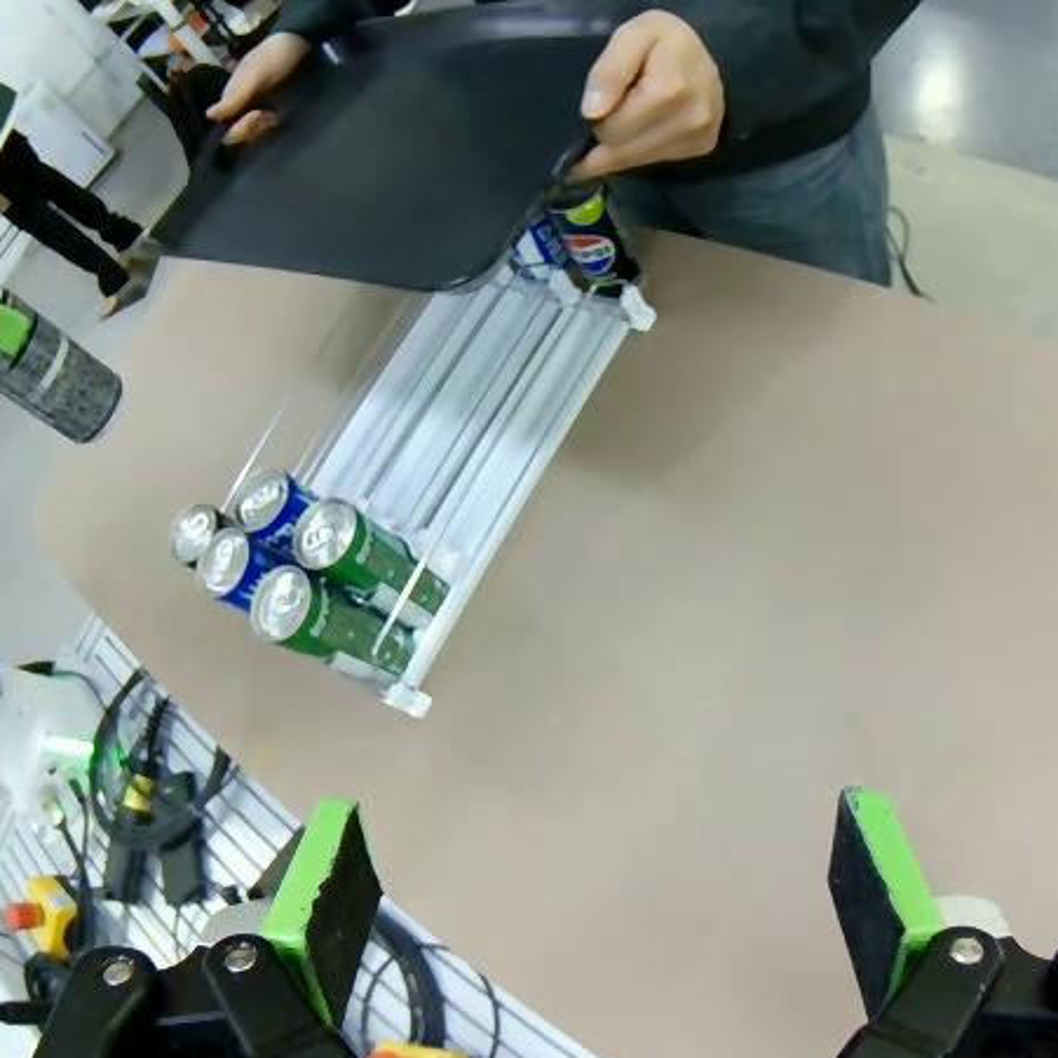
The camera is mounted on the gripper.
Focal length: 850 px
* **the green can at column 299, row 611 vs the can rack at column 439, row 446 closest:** green can
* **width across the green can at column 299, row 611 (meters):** 0.045
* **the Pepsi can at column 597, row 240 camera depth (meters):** 0.654
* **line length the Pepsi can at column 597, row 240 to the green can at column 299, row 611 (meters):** 0.366
